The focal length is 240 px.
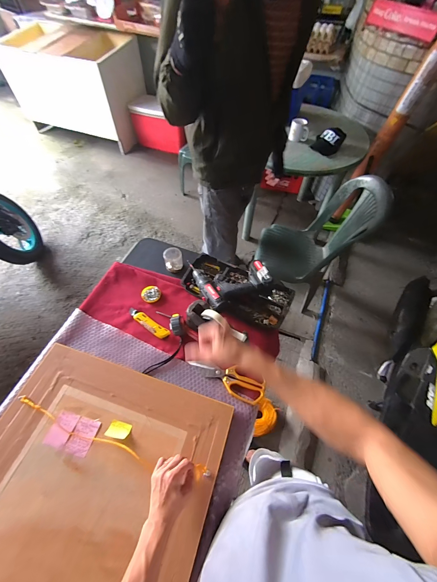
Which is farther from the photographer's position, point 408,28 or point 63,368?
point 408,28

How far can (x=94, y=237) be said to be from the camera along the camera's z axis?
204.3 centimetres

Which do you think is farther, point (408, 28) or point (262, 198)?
point (262, 198)

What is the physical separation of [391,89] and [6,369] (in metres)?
2.95

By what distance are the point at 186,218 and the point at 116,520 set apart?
206.1cm

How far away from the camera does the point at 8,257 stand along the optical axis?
1.69m

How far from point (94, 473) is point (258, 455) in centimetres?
61.8

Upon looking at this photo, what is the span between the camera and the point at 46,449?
0.56 meters

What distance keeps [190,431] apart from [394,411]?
92.2 centimetres

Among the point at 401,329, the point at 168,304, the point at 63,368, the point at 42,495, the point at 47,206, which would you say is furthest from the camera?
the point at 47,206

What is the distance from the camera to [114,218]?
7.178ft

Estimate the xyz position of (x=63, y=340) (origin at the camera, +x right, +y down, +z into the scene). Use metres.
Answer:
(-0.461, 0.147, 0.727)

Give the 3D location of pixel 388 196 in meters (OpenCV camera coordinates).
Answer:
(0.753, -0.417, 1.077)

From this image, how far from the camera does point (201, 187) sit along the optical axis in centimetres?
105.8

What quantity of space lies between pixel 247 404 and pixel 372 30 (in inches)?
90.14

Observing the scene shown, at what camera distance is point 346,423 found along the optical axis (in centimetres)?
36.8

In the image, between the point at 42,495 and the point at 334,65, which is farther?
the point at 334,65

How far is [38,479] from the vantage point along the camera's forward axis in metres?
0.54

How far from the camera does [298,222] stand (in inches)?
85.59

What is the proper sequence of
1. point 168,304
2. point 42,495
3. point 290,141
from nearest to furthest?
point 42,495 → point 168,304 → point 290,141

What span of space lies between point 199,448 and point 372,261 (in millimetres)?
1910

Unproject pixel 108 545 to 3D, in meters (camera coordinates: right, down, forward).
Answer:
(-0.222, 0.516, 0.492)

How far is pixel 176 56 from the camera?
0.53 metres
